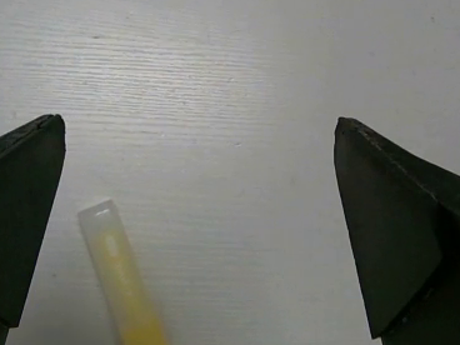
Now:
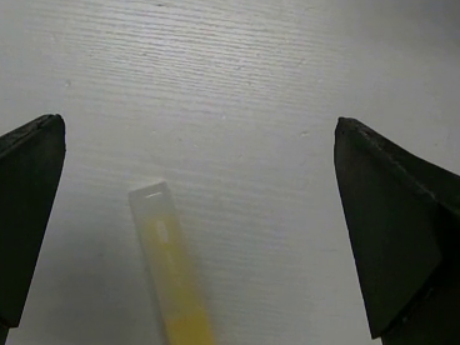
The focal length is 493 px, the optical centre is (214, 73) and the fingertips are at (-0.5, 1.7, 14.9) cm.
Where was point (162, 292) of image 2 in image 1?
[115, 303]
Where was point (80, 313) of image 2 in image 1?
[37, 332]
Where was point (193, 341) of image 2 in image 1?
out of view
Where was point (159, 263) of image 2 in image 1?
[110, 275]
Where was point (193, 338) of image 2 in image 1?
[148, 344]
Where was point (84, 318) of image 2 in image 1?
[41, 336]
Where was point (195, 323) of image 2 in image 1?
[148, 329]
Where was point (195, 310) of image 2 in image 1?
[148, 318]
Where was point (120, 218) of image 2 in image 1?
[71, 237]
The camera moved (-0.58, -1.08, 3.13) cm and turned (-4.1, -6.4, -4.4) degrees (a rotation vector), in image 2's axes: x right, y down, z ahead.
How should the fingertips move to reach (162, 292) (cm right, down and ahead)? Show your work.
Same point in image 1: (115, 303)
Lens distortion: small
Without the rotation = (115, 303) rotated by (4.1, 6.4, 4.4) degrees = (158, 252)
Disparity in y = 252 − 292 = -40 px
Pixels from centre = 252 − 73 = 179 px
Depth = (focal length × move down − pixels from centre × move ahead) ÷ disparity = (493 × (-1.08) − 179 × 3.13) ÷ (-40) = (-532.44 − 560.27) ÷ (-40) = -1092.71 ÷ (-40) = 27.3 cm
Right of the camera = (x − centre x) × depth ÷ focal length = (162 − 214) × 27.3 ÷ 493 = -2.9 cm
Down from the camera = (y − centre y) × depth ÷ focal length = (292 − 73) × 27.3 ÷ 493 = 12.1 cm
Offset = (right, down, depth) − fingertips = (-2.9, 12.1, 27.3) − (-0.5, 1.7, 14.9) = (-2.4, 10.4, 12.4) cm
Would closing now pinch that exact spot? no
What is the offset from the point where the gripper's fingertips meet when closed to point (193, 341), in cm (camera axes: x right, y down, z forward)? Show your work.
Same point in image 1: out of view, so can't triangulate
Estimated depth ≈ 27.8 cm
Right of the camera ≈ -1.2 cm
Down from the camera ≈ 15.3 cm
Offset = (right, down, depth) − fingertips = (-1.2, 15.3, 27.8) − (-0.5, 1.7, 14.9) = (-0.7, 13.6, 12.9) cm
Would closing now pinch that exact spot? no
